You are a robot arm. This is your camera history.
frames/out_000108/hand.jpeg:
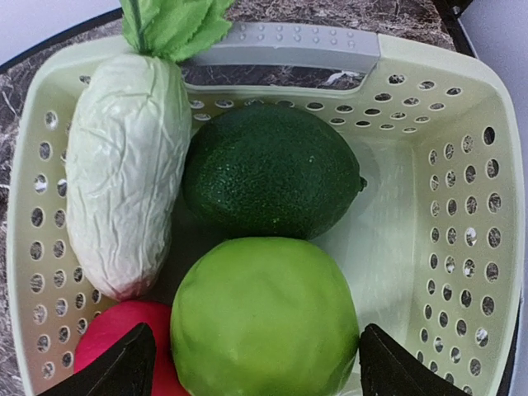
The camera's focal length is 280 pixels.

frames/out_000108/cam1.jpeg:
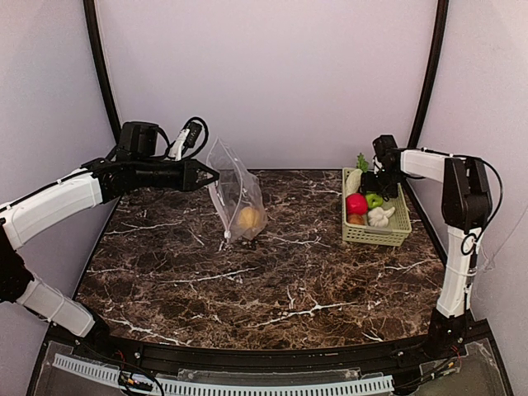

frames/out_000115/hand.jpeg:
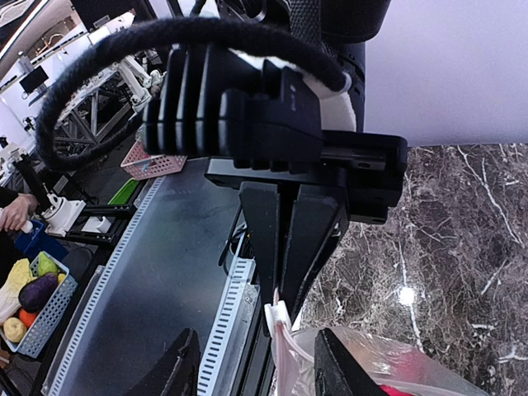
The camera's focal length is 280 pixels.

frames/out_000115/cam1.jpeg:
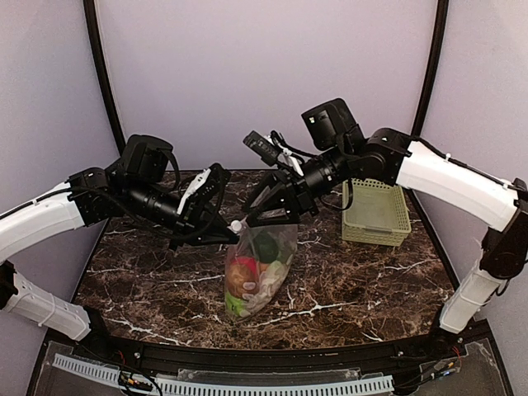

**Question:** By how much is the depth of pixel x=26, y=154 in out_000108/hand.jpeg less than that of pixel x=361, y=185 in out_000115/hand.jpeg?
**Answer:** 4.4 cm.

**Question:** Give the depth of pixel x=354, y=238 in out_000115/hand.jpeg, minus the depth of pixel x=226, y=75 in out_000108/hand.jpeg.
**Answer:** 37.8 cm.

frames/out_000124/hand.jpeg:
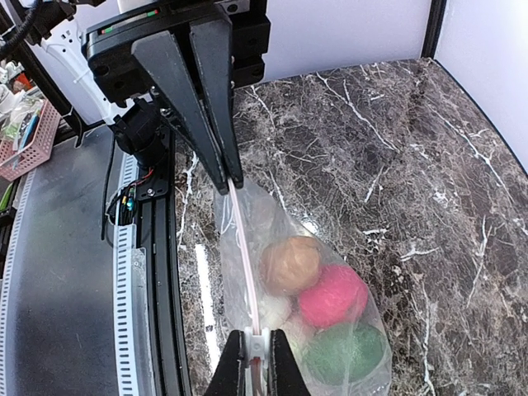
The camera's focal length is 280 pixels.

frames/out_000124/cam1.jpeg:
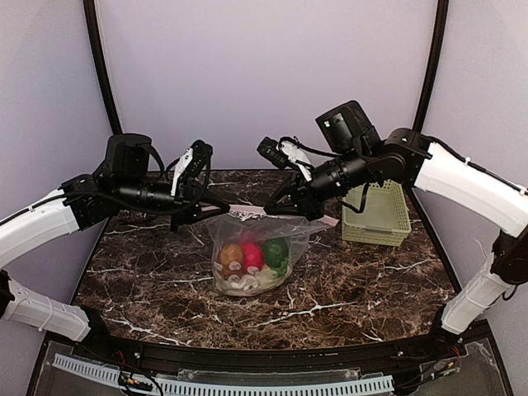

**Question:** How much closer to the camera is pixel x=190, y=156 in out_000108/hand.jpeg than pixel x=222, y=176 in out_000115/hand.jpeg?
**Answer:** 2.5 cm.

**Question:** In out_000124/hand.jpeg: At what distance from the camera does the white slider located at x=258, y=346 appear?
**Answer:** 8.9 cm.

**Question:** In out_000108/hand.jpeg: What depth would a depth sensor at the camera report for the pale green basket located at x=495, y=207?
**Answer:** 9.1 cm.

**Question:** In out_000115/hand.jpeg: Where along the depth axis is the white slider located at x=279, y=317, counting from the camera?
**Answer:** 11.7 cm.

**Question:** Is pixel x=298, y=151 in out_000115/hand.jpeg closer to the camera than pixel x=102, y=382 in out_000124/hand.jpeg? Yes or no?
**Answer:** Yes.

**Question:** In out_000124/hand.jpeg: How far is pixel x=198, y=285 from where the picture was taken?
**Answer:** 41.5 cm.

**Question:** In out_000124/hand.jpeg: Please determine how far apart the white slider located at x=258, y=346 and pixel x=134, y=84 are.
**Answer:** 14.7 cm.

